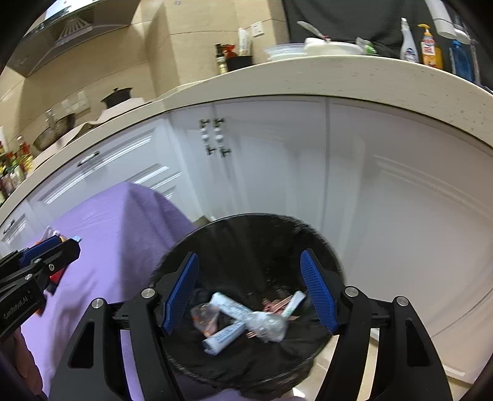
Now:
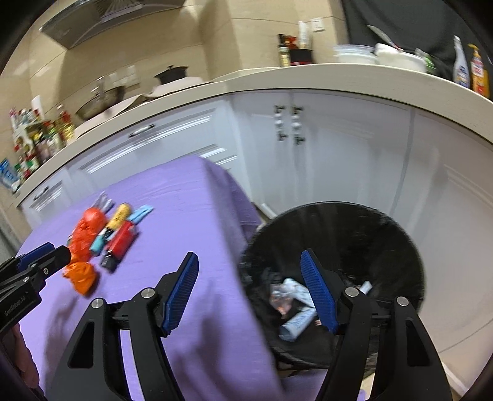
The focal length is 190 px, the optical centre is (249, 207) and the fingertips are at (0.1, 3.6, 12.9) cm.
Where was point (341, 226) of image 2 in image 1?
[258, 237]
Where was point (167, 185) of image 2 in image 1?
[95, 215]
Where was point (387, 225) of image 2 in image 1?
[303, 233]
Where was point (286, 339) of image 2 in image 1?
[210, 354]
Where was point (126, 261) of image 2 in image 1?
[61, 285]
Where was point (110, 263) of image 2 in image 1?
[51, 287]
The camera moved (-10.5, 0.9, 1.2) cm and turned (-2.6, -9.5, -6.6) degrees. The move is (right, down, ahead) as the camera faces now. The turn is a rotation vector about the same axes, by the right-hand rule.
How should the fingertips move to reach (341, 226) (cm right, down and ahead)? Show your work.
Same point in image 1: (258, 237)
Lens distortion: too large to triangulate
Depth: about 31.9 cm
Right of the camera: about 17.0 cm
Down from the camera: about 3.4 cm
From the fingertips = (right, down, depth) - fingertips = (17.0, 3.4, 31.9) - (0.1, 3.6, 12.9) = (16.9, -0.2, 19.0) cm
Between the fingers? no
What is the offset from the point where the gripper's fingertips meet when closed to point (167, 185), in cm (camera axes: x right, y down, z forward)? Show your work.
Same point in image 1: (95, 215)
Lens distortion: too large to triangulate
Depth: about 32.0 cm
Right of the camera: about -15.0 cm
Down from the camera: about -4.1 cm
From the fingertips = (right, down, depth) - fingertips = (-15.0, -4.1, 32.0) - (0.1, 3.6, 12.9) = (-15.1, -7.7, 19.1) cm
Between the fingers? no
